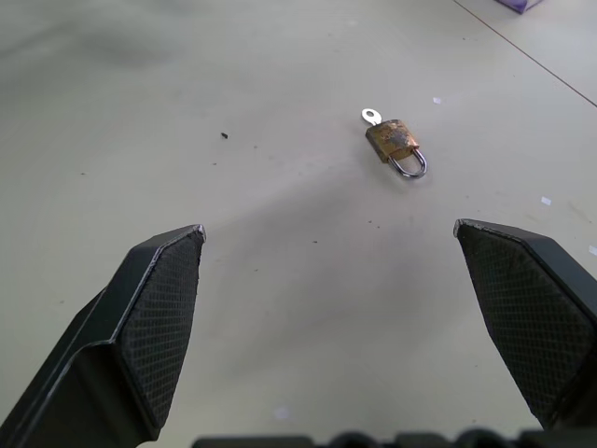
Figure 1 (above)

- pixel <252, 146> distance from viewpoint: 19.9 cm
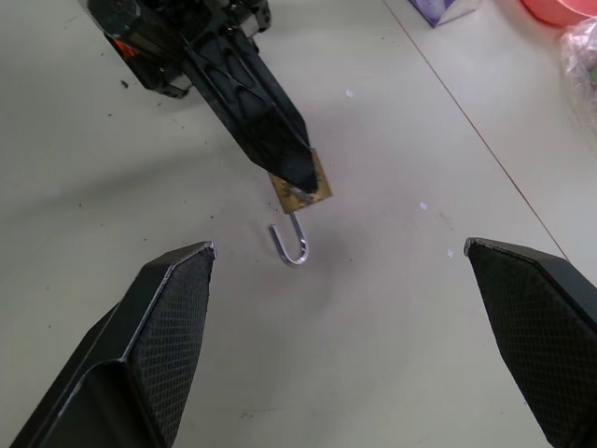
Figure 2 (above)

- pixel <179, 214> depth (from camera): 16.6 cm
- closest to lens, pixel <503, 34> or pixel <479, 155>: pixel <479, 155>
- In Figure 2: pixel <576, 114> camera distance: 32.2 cm
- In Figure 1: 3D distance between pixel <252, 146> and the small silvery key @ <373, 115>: 7.2 cm
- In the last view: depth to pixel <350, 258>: 18.9 cm
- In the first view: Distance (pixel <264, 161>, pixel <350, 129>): 5.2 cm
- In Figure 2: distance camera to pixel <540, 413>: 7.2 cm
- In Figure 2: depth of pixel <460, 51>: 29.3 cm
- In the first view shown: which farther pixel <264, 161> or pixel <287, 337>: pixel <264, 161>
